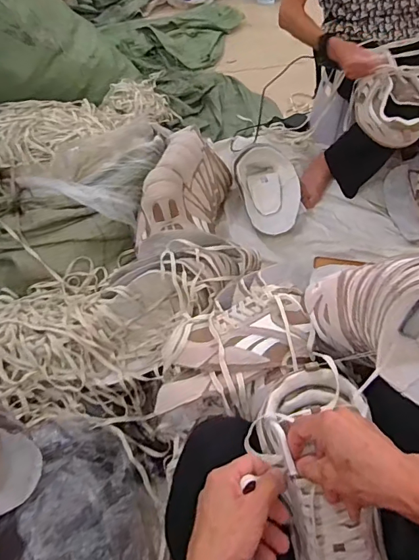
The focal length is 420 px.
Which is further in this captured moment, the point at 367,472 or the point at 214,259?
the point at 214,259

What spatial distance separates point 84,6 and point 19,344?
1.784m

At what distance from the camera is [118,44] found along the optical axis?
173.9 cm

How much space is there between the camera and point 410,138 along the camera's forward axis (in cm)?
81.9

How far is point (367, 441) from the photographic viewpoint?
397 millimetres

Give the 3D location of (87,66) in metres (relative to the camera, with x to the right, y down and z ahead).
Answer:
(-0.384, -0.673, 1.279)

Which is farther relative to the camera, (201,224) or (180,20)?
(180,20)

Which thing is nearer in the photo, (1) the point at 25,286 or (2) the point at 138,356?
(2) the point at 138,356

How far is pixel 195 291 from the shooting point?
0.855 m

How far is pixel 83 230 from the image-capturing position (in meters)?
1.042

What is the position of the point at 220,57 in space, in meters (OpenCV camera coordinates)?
(0.041, -0.956, 1.671)

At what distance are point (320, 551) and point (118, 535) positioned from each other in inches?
15.07

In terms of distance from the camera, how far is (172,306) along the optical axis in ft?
3.102

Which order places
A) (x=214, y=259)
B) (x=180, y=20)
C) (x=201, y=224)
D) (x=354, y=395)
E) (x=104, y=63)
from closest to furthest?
1. (x=354, y=395)
2. (x=214, y=259)
3. (x=201, y=224)
4. (x=104, y=63)
5. (x=180, y=20)

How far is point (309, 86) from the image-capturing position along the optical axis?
55.14 inches

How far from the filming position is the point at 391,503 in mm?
369

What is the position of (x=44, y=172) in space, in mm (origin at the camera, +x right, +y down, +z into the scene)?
(-426, -290, 1136)

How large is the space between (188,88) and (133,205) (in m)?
0.669

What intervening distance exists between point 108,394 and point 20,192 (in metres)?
0.565

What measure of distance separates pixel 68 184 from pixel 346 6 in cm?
83.9

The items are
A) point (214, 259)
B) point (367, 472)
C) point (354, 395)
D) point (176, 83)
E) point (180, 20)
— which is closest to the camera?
point (367, 472)

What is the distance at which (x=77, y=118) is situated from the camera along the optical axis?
1180 mm

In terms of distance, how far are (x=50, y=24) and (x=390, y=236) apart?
116.0 centimetres
